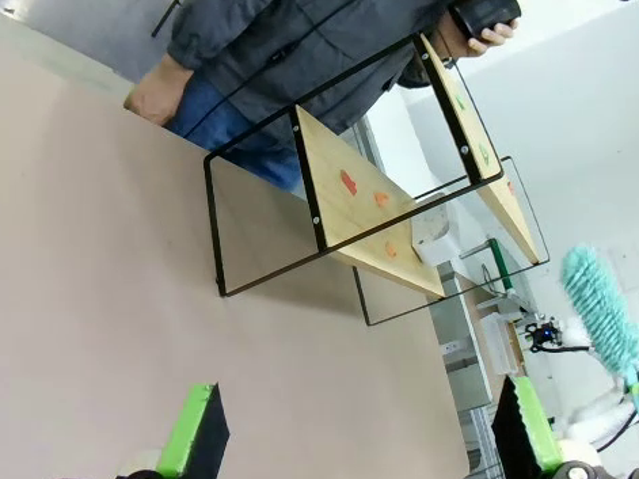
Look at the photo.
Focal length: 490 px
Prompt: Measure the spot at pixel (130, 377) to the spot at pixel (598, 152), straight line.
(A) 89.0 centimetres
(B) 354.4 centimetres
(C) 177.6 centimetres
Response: B

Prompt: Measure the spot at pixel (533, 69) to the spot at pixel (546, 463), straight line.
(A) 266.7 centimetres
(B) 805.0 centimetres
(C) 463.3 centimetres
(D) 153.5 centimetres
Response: A

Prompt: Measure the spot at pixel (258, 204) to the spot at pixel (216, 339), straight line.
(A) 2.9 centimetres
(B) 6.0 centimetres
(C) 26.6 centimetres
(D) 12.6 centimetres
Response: C

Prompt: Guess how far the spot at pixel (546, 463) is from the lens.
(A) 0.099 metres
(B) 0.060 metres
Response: A

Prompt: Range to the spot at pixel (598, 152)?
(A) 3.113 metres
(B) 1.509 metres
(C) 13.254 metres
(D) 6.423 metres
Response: A

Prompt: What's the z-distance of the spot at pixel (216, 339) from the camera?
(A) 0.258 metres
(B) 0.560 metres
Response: B

